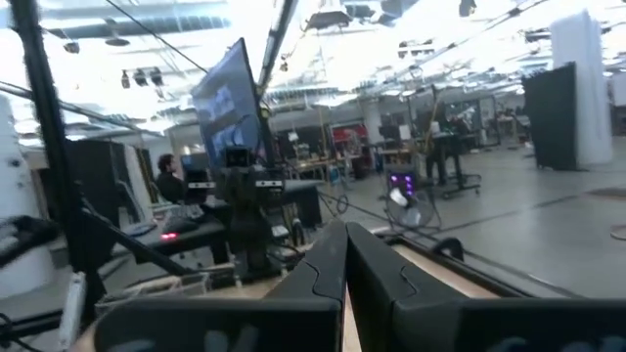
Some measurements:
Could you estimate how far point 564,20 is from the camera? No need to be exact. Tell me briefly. Seen from the camera, point 564,20 lies at a depth of 4.40m.
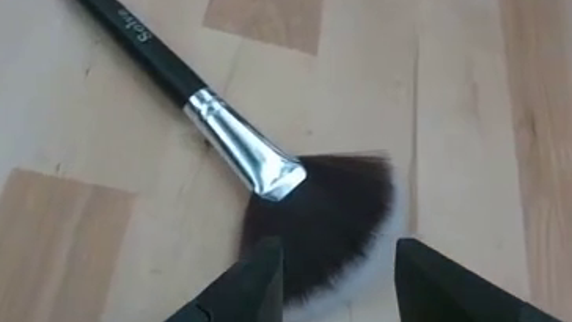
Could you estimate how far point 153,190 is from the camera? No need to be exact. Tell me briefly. Seen from the camera, point 153,190 lies at a depth of 0.16m.
